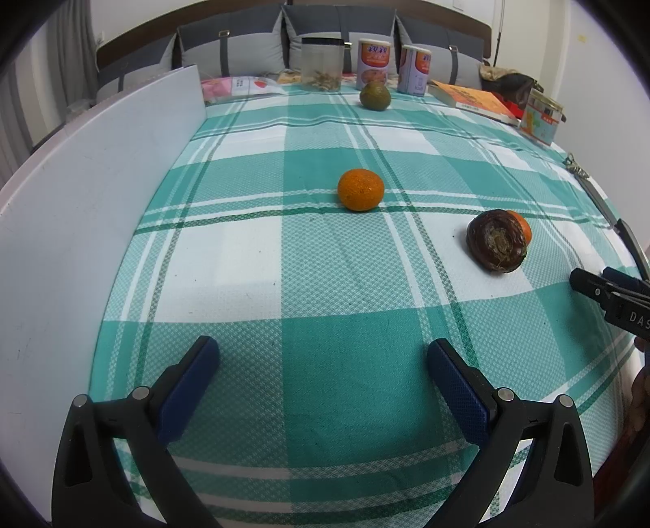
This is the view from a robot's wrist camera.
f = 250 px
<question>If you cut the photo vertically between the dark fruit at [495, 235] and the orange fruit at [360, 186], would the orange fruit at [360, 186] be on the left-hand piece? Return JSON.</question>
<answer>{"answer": "yes"}</answer>
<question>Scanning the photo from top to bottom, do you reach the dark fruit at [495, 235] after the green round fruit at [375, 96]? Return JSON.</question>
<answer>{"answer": "yes"}</answer>
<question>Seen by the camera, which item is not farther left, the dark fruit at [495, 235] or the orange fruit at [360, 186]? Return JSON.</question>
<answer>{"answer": "the dark fruit"}</answer>
